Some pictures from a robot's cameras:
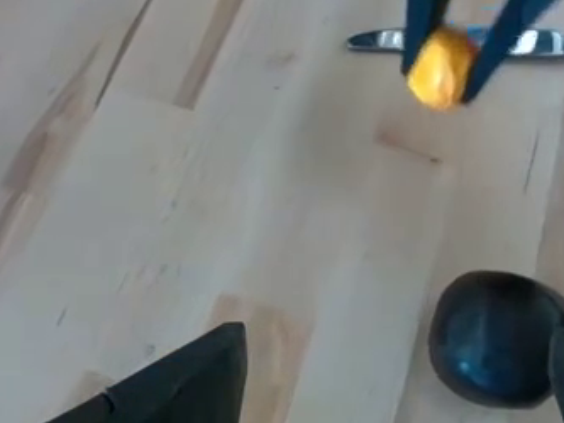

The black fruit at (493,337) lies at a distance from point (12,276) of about 7.9 inches.
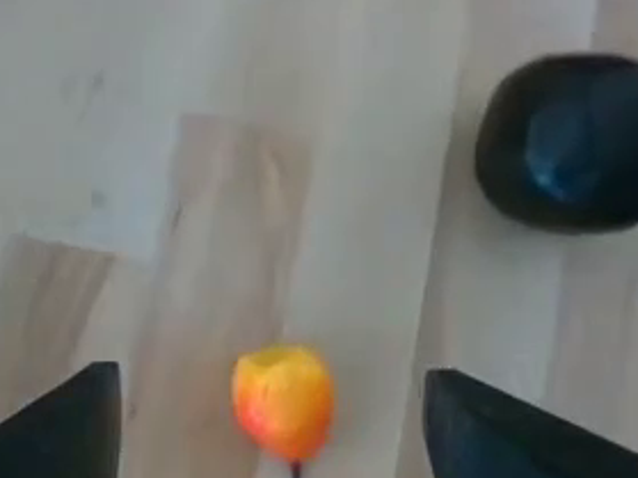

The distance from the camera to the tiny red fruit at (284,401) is 8.0 inches.
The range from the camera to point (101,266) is 8.4 inches.
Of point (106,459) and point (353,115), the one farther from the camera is point (353,115).
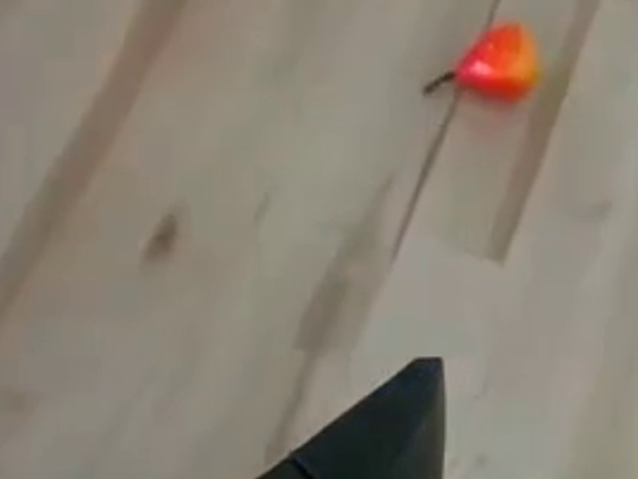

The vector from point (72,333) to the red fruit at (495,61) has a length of 7.7 inches.
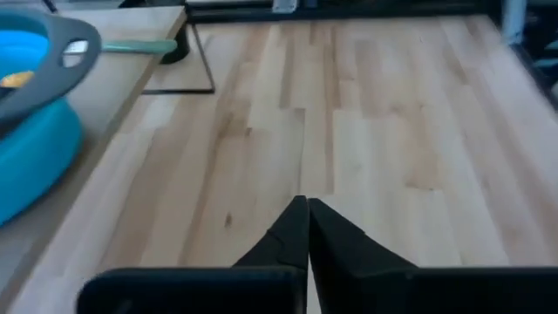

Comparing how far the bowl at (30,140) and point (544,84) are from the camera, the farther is point (544,84).
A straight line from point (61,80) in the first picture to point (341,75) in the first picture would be 5.3 inches long.
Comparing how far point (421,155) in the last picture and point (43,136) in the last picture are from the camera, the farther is point (421,155) in the last picture.
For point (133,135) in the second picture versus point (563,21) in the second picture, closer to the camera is point (133,135) in the second picture.
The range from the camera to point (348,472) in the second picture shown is 9.0 inches.
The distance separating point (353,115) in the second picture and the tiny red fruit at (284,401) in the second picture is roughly 3.7 inches.
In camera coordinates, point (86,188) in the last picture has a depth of 15.4 inches.
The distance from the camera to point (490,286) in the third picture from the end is 9.9 inches.
